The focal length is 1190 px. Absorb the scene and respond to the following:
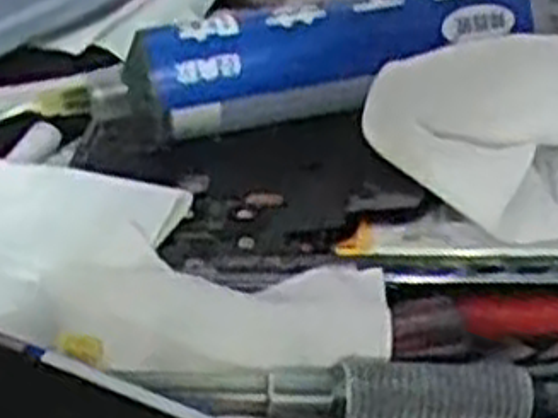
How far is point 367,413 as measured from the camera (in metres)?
0.20

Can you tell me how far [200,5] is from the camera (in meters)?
0.33

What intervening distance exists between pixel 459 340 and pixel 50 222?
8.5 cm

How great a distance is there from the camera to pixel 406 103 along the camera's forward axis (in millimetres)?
257

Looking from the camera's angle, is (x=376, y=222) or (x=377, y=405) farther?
(x=376, y=222)

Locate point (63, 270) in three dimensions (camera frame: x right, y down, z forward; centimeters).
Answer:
(-4.1, 1.2, 22.9)

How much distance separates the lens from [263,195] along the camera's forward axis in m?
0.25

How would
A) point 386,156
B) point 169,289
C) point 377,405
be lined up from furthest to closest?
point 386,156 → point 169,289 → point 377,405

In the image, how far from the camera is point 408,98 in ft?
0.84

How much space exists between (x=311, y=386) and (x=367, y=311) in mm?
22

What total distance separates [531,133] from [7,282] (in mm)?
113

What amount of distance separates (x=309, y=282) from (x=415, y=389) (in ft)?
0.10

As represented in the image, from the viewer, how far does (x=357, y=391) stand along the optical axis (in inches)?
7.95

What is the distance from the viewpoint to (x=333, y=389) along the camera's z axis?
20.3cm

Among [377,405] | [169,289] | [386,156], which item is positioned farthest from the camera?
[386,156]

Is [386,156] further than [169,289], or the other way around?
[386,156]

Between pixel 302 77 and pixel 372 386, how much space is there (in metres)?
0.09

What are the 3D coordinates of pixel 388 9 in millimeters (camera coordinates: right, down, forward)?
(25, -45, 270)

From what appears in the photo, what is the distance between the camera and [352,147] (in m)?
0.26

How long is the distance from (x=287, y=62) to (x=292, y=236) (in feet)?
0.15

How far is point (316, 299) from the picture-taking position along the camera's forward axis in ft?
0.72

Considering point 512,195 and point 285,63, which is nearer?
point 512,195

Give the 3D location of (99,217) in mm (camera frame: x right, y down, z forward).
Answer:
(-36, 2, 241)
